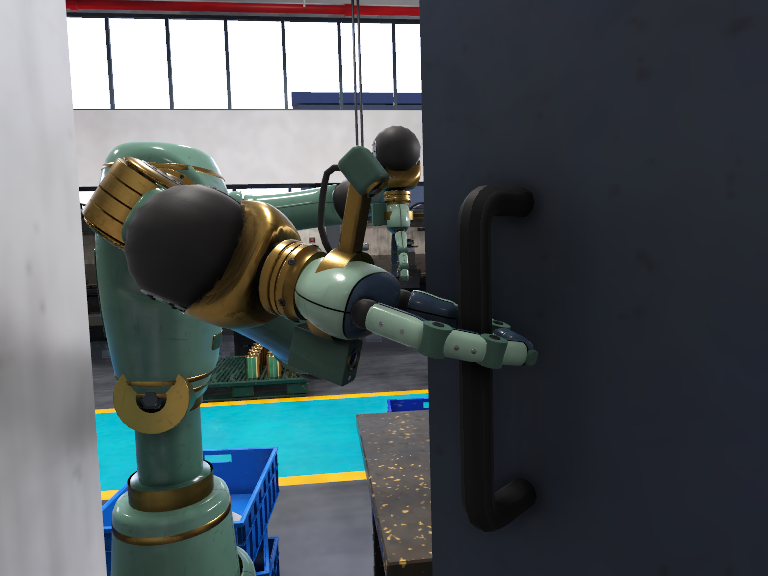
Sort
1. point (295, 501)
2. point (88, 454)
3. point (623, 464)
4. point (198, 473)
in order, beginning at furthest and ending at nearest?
point (295, 501)
point (198, 473)
point (88, 454)
point (623, 464)

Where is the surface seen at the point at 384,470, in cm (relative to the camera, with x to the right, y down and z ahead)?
(0.1, 37.9, 109.8)

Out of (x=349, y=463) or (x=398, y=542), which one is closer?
(x=398, y=542)

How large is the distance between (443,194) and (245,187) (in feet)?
24.229

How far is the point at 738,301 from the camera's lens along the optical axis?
19.2 cm

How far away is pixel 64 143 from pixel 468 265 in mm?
354

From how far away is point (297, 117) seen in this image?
718.1 cm

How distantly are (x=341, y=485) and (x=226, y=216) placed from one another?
250.5cm

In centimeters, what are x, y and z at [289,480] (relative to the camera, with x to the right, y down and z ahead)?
(-47.0, 95.7, 263.1)

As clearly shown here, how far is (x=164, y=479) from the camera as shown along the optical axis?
2.492ft

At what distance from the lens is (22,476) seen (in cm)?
33.4

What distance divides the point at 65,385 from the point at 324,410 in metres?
3.460

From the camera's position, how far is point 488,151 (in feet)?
0.845

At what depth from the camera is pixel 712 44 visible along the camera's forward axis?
0.191m

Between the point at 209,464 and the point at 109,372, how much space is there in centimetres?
498.8

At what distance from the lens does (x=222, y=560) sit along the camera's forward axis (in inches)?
30.78

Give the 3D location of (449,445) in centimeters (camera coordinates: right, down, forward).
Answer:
(3.6, 8.6, 28.8)

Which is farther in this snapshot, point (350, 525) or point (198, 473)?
point (350, 525)

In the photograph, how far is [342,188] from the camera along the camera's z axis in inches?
37.32

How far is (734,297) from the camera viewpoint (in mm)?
193

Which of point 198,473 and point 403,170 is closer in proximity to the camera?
point 403,170

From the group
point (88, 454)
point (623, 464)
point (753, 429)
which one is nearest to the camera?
point (753, 429)

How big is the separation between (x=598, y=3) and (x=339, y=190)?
0.755 meters
